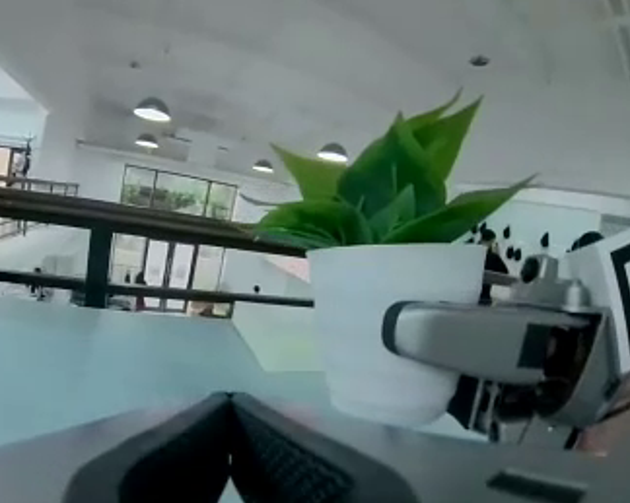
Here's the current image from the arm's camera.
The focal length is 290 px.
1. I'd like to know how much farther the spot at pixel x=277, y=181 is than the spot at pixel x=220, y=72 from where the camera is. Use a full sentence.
The distance from the camera to the spot at pixel x=277, y=181 minus the distance to the spot at pixel x=220, y=72 comes out to 363 centimeters.
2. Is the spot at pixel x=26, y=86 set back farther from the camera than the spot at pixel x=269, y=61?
No.
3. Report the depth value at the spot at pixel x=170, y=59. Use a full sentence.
The spot at pixel x=170, y=59 appears at a camera distance of 404 centimeters.
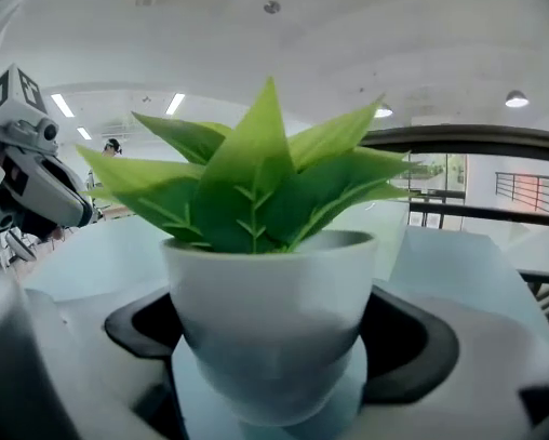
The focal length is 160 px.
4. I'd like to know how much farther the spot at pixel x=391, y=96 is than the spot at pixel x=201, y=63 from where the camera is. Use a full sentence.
The distance from the camera to the spot at pixel x=391, y=96 minus the distance to the spot at pixel x=201, y=63 comes out to 200 centimeters.
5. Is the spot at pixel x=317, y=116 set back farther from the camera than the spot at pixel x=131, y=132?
No.
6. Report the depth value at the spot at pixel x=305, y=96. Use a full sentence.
The spot at pixel x=305, y=96 appears at a camera distance of 324 centimeters.
